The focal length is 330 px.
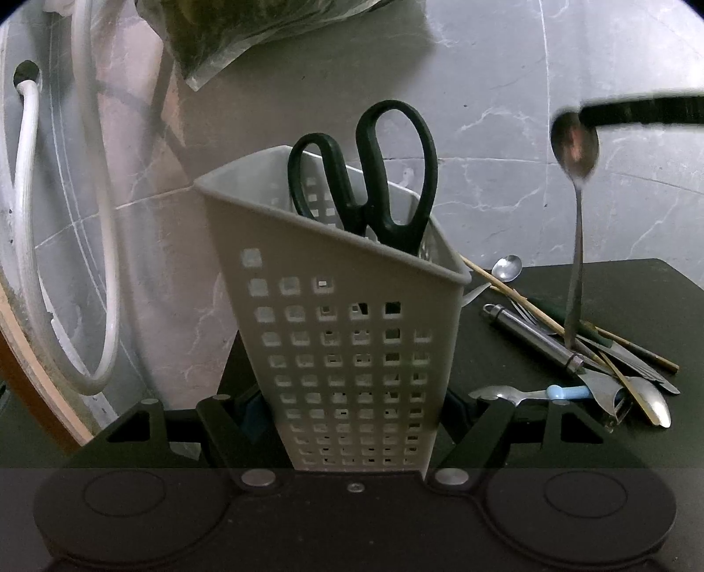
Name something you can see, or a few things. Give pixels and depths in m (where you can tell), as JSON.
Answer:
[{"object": "spoon", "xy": [578, 217]}, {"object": "dark worktop", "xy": [629, 290], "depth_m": 0.324}, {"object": "white perforated holder", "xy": [339, 334], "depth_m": 0.098}]

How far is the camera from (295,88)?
269 millimetres

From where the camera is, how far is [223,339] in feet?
1.347

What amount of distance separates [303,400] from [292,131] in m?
0.272

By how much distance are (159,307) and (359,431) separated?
14.54 inches

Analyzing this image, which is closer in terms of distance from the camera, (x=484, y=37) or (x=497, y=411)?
(x=497, y=411)

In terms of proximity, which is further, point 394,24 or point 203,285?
point 203,285

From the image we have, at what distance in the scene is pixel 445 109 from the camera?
28.9 centimetres

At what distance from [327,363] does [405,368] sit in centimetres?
2.5

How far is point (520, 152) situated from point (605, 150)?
0.148m

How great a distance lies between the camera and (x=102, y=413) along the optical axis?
342 millimetres

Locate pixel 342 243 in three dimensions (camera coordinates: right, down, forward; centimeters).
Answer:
(-0.3, -1.4, 8.2)

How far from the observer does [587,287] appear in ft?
1.108

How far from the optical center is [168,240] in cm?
33.6

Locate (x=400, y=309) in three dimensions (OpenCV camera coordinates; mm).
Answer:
(13, 3, 93)

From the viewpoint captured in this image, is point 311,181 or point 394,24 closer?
point 311,181

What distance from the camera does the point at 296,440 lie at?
125mm

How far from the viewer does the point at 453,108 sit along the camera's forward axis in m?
0.288
